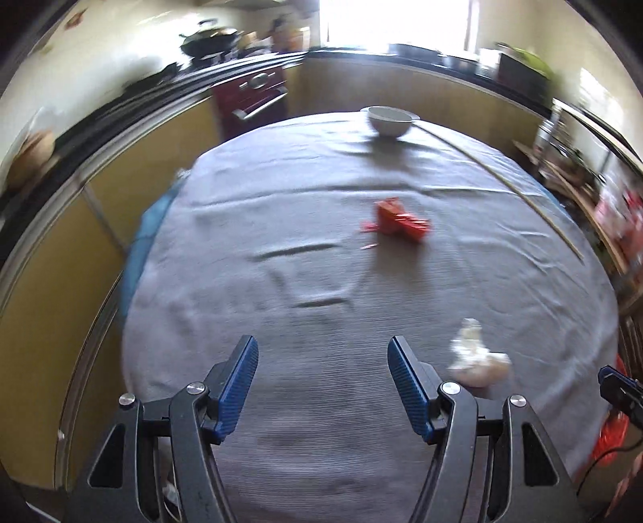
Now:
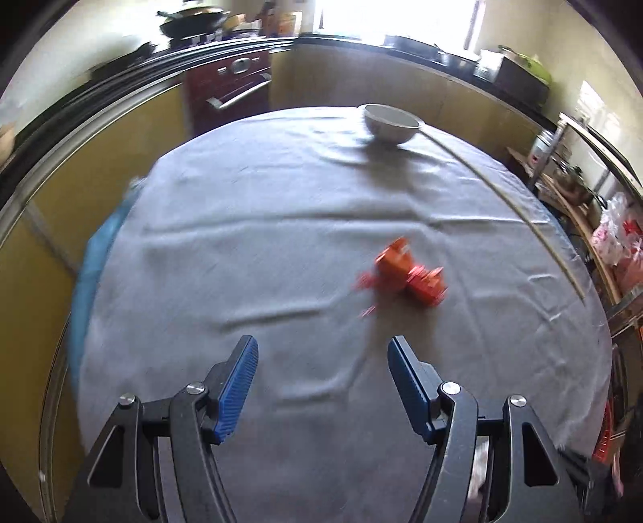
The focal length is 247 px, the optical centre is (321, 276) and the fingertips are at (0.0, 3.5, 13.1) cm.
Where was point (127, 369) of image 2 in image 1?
[178, 293]
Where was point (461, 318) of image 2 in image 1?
[449, 254]
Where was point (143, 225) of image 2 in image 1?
[191, 201]
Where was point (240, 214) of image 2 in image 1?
[270, 190]
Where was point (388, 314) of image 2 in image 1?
[385, 248]
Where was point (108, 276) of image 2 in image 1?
[163, 235]
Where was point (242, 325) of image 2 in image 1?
[272, 256]
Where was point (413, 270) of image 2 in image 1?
[403, 216]
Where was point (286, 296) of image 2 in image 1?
[306, 237]
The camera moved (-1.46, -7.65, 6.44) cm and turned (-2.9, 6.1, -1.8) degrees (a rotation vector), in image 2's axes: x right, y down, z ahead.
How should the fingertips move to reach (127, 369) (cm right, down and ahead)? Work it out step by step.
In image 1: (178, 293)
Lens distortion: too large to triangulate
Depth by eye ≈ 15.2 cm
Right of the camera ≈ -16.5 cm
Down from the camera ≈ 8.0 cm
From the fingertips = (right, down, depth) − fingertips = (-16.5, 8.0, 15.2) − (0.0, 3.5, 13.1) = (-16.5, 4.5, 2.1) cm
Would the fingertips close on that exact spot? no
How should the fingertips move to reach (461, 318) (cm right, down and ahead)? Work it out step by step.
In image 1: (449, 254)
Lens distortion: too large to triangulate
Depth by eye ≈ 21.3 cm
Right of the camera ≈ 13.8 cm
Down from the camera ≈ 4.2 cm
From the fingertips = (right, down, depth) − fingertips = (13.8, 4.2, 21.3) − (0.0, 3.5, 13.1) = (13.8, 0.7, 8.2) cm
Would the fingertips close on that exact spot? no
